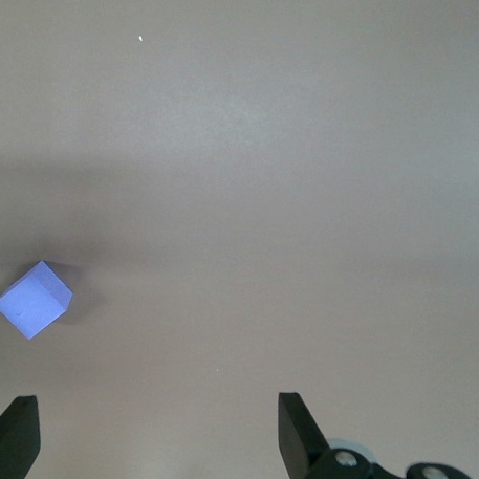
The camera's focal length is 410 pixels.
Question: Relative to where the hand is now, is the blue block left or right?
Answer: left

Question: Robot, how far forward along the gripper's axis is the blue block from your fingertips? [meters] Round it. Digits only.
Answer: 0.31

